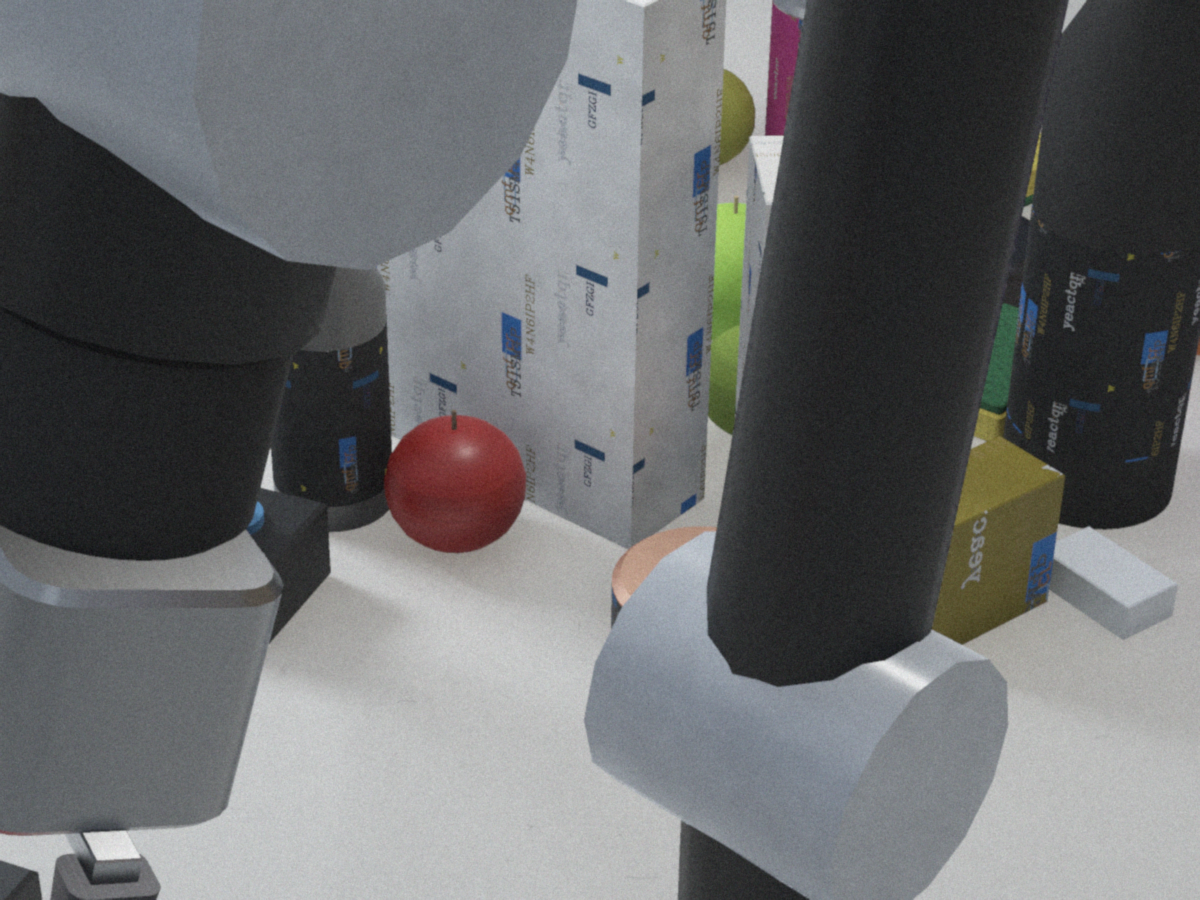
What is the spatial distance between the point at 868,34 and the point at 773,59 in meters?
0.858

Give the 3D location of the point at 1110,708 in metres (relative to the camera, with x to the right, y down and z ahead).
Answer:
(0.229, 0.116, 1.083)

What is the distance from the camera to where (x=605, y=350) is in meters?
1.131

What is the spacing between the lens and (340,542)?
3.884ft

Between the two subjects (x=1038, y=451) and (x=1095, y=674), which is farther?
(x=1038, y=451)

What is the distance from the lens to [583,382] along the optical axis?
1.151 metres

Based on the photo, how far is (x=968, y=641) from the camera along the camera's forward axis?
1122 millimetres

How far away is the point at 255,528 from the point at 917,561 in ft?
1.511

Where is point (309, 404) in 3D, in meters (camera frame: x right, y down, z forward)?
(-0.138, -0.022, 1.151)

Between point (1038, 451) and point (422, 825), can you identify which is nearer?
point (422, 825)

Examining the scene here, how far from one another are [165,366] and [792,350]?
0.287 metres

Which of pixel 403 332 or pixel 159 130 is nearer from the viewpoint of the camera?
pixel 159 130

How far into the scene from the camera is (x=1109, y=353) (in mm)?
1147

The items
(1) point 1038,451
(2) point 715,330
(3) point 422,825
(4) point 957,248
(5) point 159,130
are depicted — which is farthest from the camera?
(2) point 715,330

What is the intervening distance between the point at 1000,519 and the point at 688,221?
197mm

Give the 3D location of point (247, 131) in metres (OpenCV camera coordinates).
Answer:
(-0.059, -0.054, 0.406)

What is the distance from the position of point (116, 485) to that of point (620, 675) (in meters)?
0.333

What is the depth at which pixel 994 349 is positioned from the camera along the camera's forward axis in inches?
51.18

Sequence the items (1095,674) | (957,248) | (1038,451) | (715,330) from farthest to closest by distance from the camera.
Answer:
(715,330), (1038,451), (1095,674), (957,248)

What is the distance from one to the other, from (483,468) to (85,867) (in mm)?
668

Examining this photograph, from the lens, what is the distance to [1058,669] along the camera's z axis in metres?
1.107

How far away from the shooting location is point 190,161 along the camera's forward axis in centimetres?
40.8

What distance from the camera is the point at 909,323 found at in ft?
2.257
